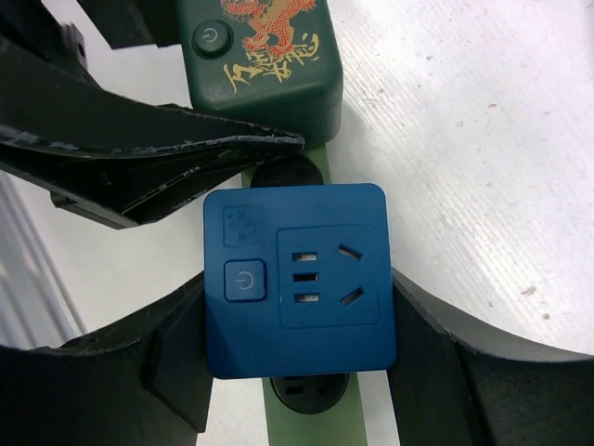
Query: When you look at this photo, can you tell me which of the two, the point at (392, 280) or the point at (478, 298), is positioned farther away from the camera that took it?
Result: The point at (478, 298).
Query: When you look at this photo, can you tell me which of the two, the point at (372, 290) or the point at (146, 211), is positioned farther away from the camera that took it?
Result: The point at (146, 211).
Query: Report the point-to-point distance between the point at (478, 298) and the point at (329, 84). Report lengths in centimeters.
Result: Roughly 14.1 cm.
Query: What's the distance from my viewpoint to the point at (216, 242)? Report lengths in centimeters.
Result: Roughly 11.5 cm.
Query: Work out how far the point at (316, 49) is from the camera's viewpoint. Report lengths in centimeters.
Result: Roughly 12.8 cm.
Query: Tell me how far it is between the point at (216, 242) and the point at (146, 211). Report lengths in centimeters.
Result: Roughly 5.1 cm.
